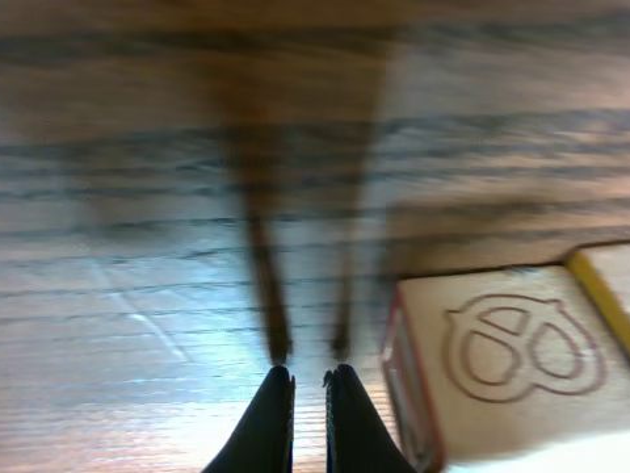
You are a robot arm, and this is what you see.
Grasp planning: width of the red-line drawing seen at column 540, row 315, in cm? Looks like 2.3 centimeters.
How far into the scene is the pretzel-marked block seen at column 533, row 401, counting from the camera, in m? Looks like 0.061 meters.
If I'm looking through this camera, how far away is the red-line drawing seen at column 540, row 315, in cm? Around 6.9 centimeters.
